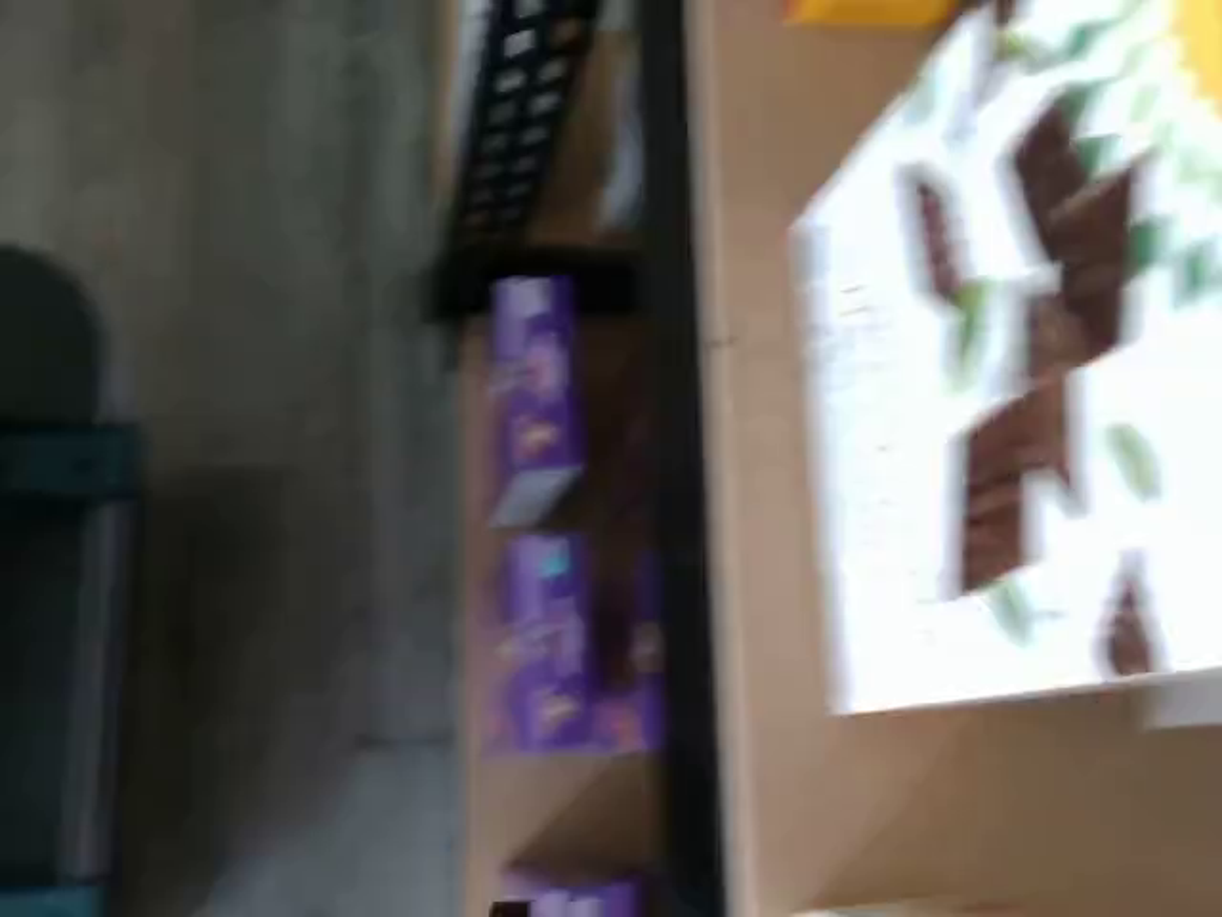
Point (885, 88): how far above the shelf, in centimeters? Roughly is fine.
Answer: ~0 centimetres
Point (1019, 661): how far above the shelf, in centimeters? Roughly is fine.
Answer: ~9 centimetres
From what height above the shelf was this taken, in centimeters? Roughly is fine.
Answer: ~30 centimetres
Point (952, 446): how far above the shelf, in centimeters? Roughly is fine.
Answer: ~8 centimetres
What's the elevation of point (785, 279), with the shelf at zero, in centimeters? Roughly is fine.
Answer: ~0 centimetres
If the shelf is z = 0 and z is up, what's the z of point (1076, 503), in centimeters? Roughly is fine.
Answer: ~12 centimetres
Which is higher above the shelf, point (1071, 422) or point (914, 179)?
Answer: point (1071, 422)
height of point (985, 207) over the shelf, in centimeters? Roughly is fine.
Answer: ~10 centimetres
